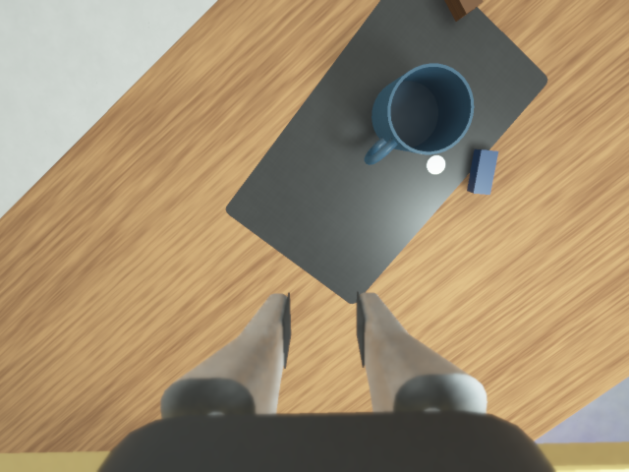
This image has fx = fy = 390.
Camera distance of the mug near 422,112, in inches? Its depth is about 19.3 inches.
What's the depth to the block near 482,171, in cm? I'd say 49.0 centimeters.
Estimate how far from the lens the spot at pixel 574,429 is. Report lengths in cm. It's about 151.2 centimeters away.
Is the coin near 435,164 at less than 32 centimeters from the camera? nope
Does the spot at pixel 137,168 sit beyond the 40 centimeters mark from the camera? yep
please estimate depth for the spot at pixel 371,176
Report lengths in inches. About 20.3 inches.
